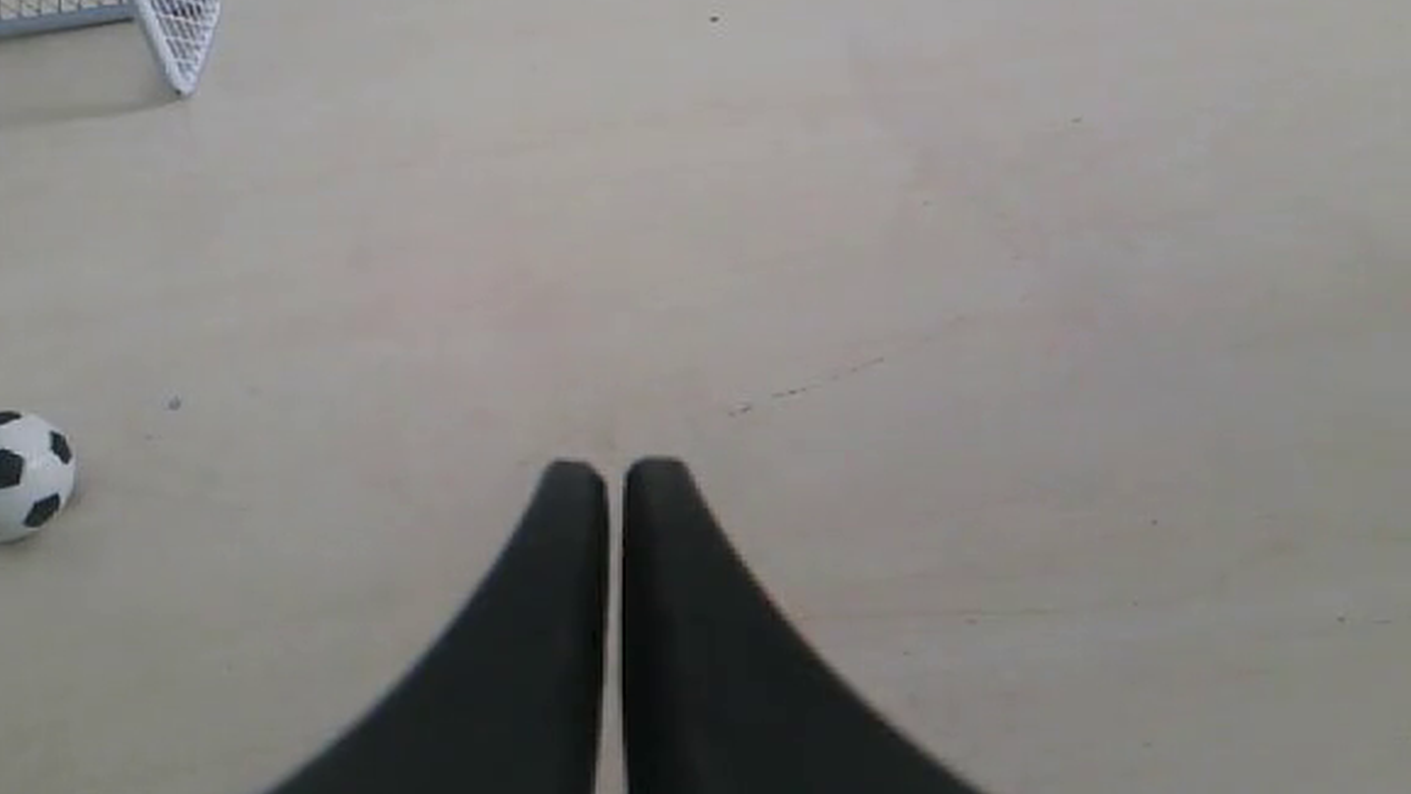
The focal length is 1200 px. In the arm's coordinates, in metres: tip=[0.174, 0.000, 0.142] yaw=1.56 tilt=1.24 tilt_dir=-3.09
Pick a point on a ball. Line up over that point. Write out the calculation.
Ball: at (8, 475)
Going straight down, the gripper lands: below the image
Error right in the image ≈ -0.185 m
Error up in the image ≈ 0.135 m
Image right, in the arm's axes = (cos(yaw), sin(yaw)) = (cos(1.56), sin(1.56)) = (0.011, 1.000)
Image up, in the arm's axes = (-sin(yaw), cos(yaw)) = (-1.000, 0.011)
Move = error right * image right + error up * image up = -0.185 * (0.011, 1.000) + 0.135 * (-1.000, 0.011) = (-0.137, -0.184) m
Target = tip + move = (0.174, 0.000) + (-0.137, -0.184) = (0.037, -0.184) m
Length of the move = sqrt((-0.137)^2 + (-0.184)^2) = 0.229 m
Lined up before moving (within 0.02 m)? 0.229 >= 0.02, so no
